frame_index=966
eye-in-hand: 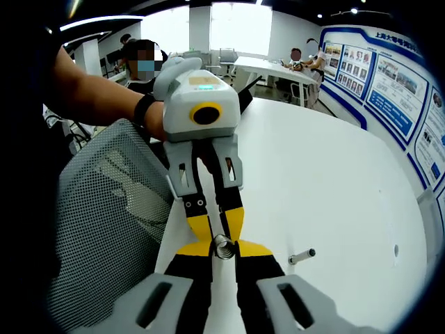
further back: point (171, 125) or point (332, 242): point (332, 242)
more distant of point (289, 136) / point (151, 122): point (289, 136)
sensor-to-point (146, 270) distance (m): 0.182
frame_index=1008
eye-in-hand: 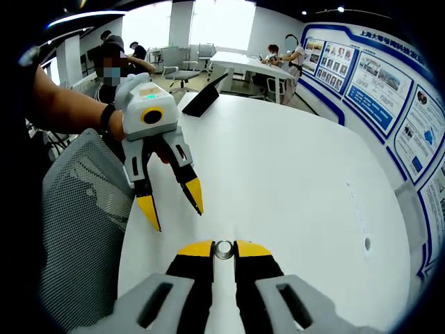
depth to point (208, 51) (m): 2.989
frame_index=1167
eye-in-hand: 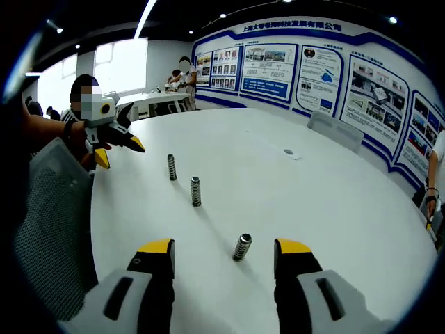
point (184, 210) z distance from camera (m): 0.243
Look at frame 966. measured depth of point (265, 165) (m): 0.316
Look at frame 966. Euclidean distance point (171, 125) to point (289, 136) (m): 0.374
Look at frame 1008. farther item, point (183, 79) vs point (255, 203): point (183, 79)
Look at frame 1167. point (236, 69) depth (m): 2.541
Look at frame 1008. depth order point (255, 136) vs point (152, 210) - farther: point (255, 136)
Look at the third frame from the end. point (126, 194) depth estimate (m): 0.182
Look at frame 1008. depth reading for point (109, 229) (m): 0.195
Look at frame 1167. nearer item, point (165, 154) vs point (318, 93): point (165, 154)
